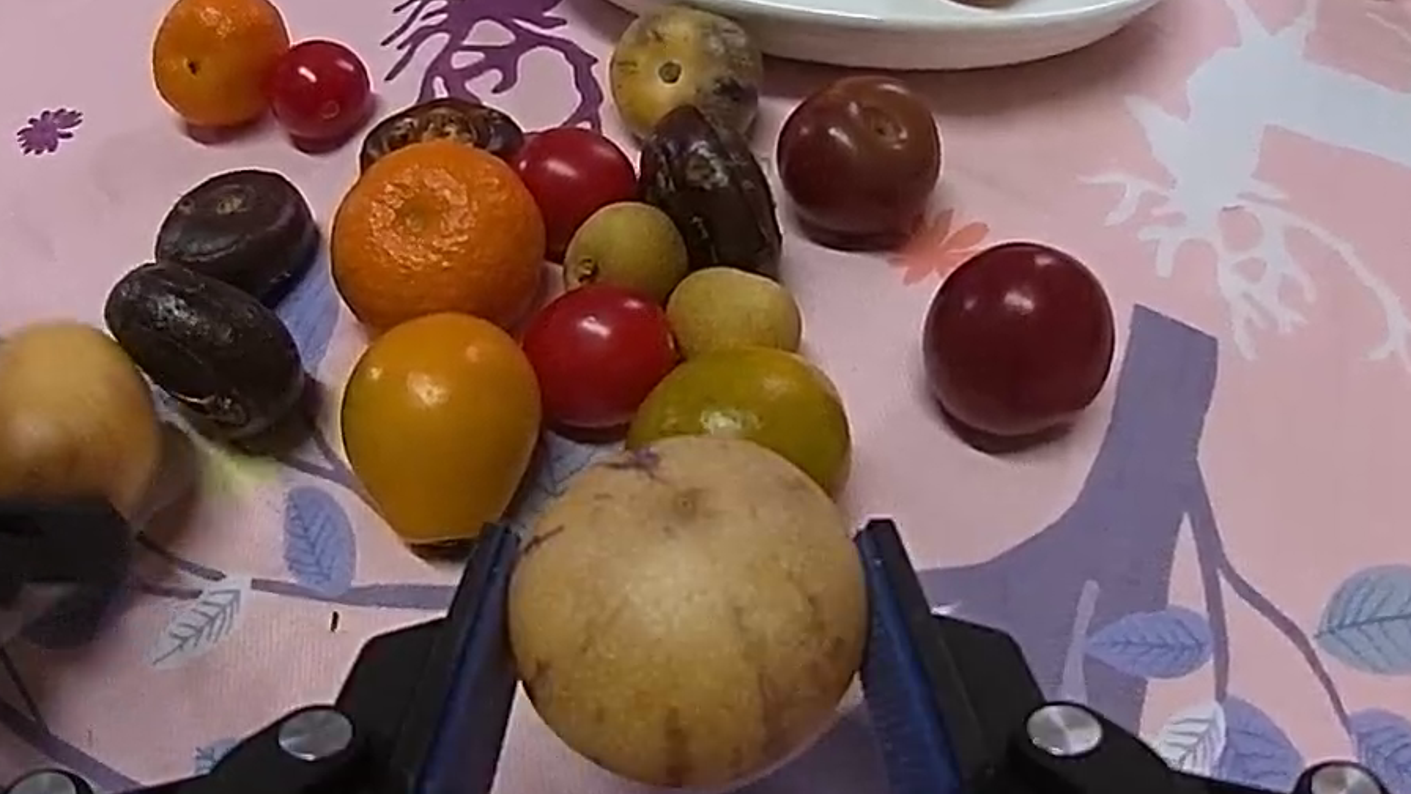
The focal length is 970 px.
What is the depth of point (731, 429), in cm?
16.2
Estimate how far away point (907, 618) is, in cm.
9.4
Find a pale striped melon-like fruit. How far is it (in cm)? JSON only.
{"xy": [688, 608], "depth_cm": 9.4}
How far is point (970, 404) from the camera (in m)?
0.19
